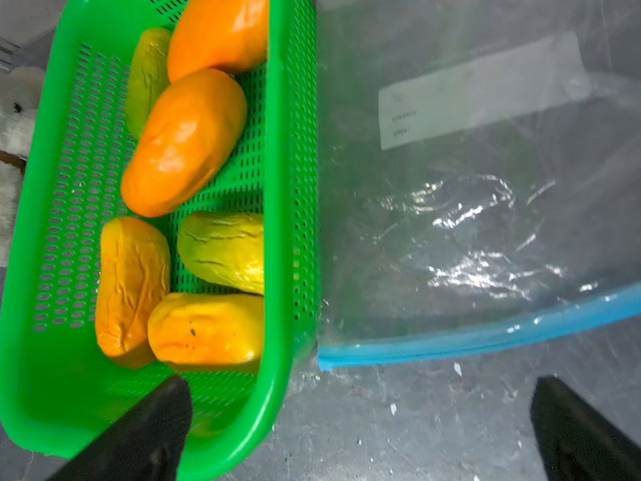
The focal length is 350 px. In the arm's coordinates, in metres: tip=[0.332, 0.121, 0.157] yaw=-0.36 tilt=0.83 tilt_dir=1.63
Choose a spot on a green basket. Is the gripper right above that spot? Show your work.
Green basket: pixel (286, 39)
Where the gripper would land: (461, 339)
Gap right in the picture ≈ -0.072 m
Gap up in the picture ≈ 0.157 m
Picture right, in the arm's axes = (cos(yaw), sin(yaw)) = (cos(-0.36), sin(-0.36)) = (0.936, -0.352)
Picture up, in the arm's axes = (-sin(yaw), cos(yaw)) = (0.352, 0.936)
Move = gap right · picture right + gap up · picture up = -0.072 · (0.936, -0.352) + 0.157 · (0.352, 0.936) = (-0.012, 0.172) m
Target = tip + move = (0.332, 0.121) + (-0.012, 0.172) = (0.320, 0.293) m
Distance to move = √((-0.012)² + 0.172²) = 0.172 m
Lined up (within 0.02 m)? 0.172 ≥ 0.02, so no
